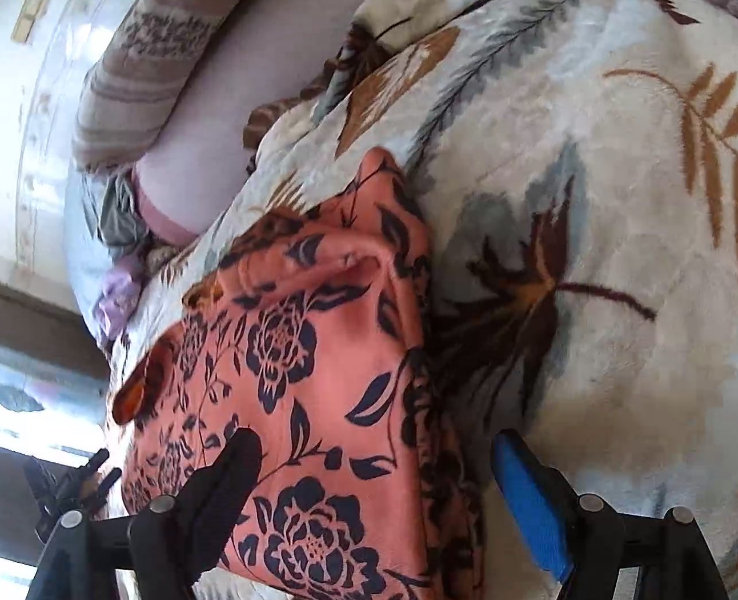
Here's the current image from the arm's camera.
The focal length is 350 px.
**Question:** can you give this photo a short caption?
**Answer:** gripper reaching for folded floral cloth

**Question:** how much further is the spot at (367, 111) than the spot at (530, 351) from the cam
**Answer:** 17.4 cm

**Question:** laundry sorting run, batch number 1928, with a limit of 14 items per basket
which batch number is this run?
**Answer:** 1928

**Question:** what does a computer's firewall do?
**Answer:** filters network traffic to block threats

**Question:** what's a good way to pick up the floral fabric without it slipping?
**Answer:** pinch a fold and lift slowly

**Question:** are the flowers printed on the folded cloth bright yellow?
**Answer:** no, the printed flowers are dark, close to black or navy.

